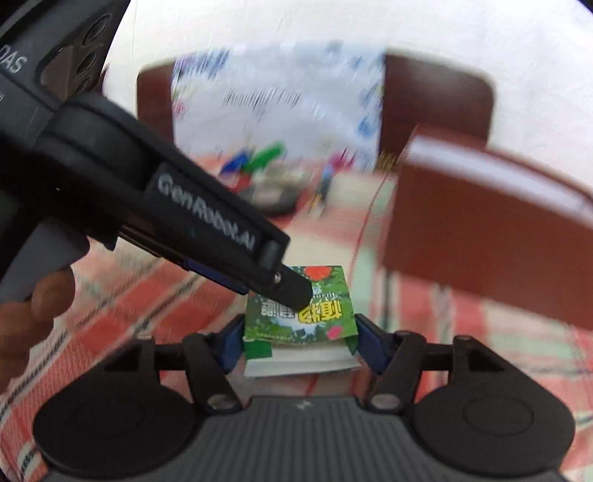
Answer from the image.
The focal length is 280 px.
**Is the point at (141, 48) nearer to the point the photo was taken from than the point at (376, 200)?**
No.

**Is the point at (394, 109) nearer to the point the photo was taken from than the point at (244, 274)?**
No.

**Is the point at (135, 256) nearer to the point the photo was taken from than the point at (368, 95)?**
Yes.

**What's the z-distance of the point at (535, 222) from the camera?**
Around 14.3 cm.

